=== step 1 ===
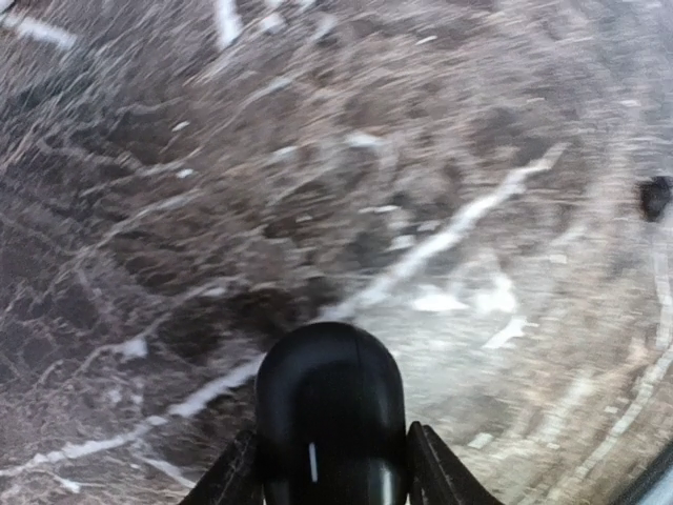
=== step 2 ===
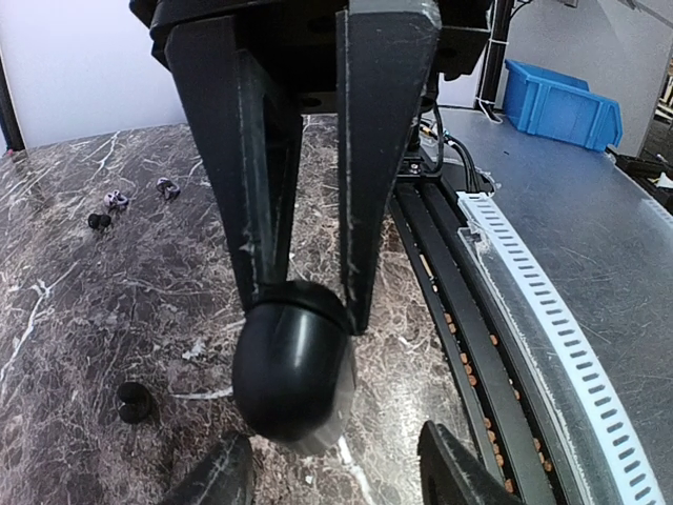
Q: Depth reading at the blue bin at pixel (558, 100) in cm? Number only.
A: 51.9
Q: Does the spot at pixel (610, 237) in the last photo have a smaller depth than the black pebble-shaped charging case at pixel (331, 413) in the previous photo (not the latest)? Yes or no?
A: No
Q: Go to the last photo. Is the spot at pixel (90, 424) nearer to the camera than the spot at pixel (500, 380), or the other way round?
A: spot at pixel (90, 424)
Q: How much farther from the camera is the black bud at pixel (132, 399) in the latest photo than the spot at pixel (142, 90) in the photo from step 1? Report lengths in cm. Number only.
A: 9.6
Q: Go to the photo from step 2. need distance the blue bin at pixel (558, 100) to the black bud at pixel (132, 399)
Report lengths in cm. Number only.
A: 72.8
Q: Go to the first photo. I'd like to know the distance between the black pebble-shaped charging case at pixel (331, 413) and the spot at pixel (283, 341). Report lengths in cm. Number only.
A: 2.2
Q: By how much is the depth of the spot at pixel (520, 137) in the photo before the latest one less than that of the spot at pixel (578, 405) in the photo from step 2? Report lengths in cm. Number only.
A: 7.4
